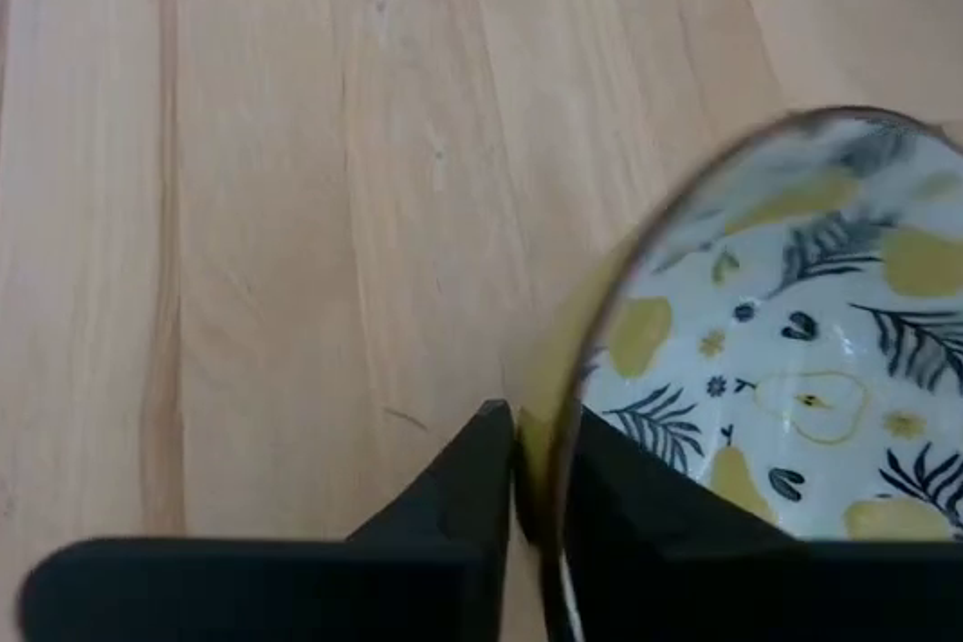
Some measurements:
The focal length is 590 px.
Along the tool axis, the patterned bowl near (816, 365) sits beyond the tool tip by 3 cm.
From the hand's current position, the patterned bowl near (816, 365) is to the right.
